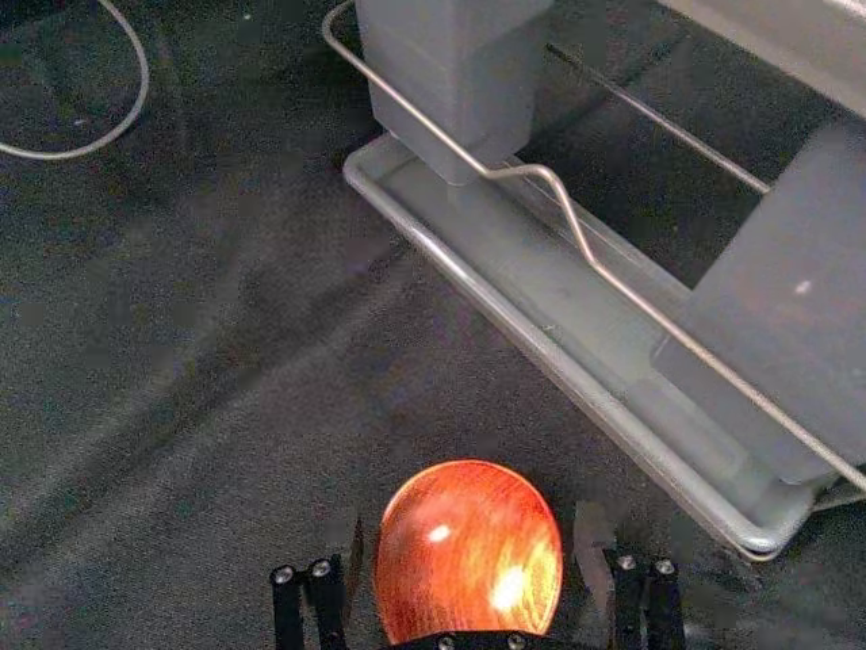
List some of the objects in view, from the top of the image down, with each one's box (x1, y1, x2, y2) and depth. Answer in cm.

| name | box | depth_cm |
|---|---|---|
| white cable | [0, 0, 150, 161] | 28.3 |
| gray dish rack | [323, 1, 866, 562] | 22.1 |

